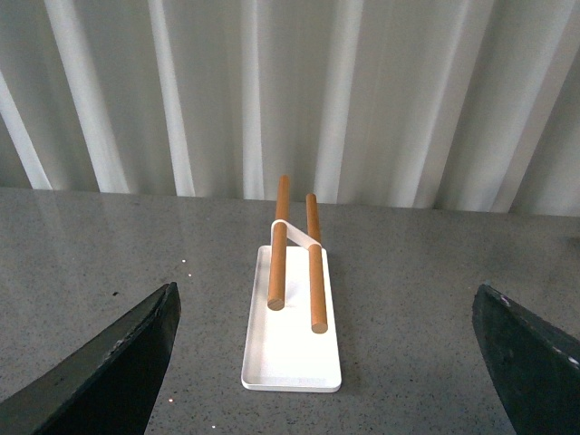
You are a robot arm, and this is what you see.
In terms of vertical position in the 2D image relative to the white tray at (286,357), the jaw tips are further up.
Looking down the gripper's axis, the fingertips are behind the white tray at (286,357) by 20.2 cm.
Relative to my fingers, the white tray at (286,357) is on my left.
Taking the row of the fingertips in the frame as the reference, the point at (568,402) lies below it.
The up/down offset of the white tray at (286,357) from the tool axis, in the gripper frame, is 26.8 cm down.
